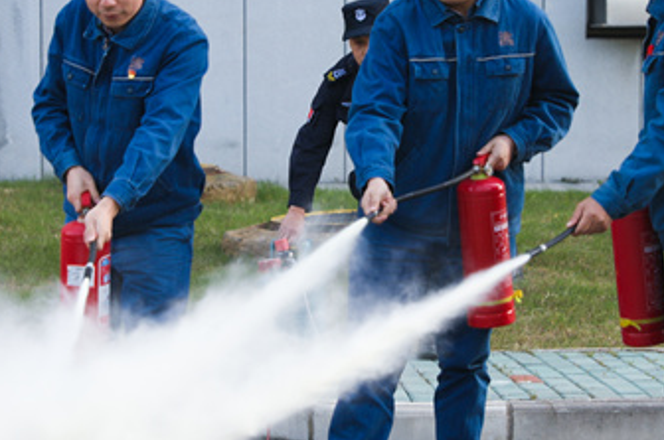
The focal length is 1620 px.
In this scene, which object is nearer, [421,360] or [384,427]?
[384,427]

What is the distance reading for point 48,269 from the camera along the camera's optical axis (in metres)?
9.56

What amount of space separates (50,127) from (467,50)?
1.45 m

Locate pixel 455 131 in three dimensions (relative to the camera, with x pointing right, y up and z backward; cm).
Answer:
(41, 30, -541)

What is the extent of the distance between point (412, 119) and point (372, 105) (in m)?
0.17

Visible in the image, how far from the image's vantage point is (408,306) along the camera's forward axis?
5.42 m

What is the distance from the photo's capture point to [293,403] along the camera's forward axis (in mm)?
5257

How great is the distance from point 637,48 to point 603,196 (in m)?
9.60

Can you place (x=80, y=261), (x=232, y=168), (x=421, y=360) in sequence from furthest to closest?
(x=232, y=168)
(x=421, y=360)
(x=80, y=261)

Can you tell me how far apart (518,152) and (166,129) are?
3.85 feet

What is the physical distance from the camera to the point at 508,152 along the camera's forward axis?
5307mm

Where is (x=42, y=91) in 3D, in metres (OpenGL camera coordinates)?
(-1.01, 0.45, -5.63)

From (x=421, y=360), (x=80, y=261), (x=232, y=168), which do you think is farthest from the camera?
(x=232, y=168)

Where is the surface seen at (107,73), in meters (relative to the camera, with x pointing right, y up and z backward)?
(-0.75, 0.49, -5.44)

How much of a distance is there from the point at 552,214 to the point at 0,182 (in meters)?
4.65

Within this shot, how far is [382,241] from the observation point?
5484 millimetres

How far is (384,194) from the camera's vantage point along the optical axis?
509 cm

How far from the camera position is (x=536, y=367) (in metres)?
7.69

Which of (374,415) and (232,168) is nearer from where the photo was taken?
(374,415)

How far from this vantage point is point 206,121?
46.3ft

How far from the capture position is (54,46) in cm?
557

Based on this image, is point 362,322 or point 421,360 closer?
point 362,322

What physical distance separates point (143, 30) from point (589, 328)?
3.99m
